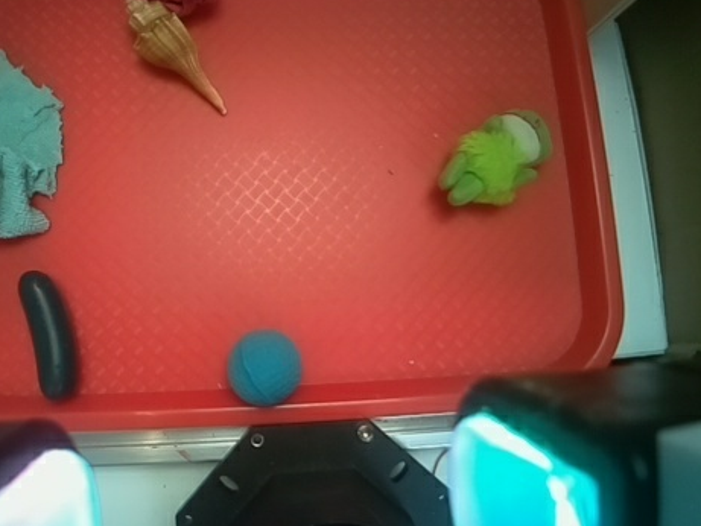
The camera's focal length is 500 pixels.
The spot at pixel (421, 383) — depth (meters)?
Approximately 0.291m
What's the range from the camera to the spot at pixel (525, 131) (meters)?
Approximately 0.293m
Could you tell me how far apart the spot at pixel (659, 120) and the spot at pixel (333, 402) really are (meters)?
Approximately 0.267m
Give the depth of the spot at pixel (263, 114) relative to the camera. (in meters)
Approximately 0.299m
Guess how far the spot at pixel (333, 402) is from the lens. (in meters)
Approximately 0.275m
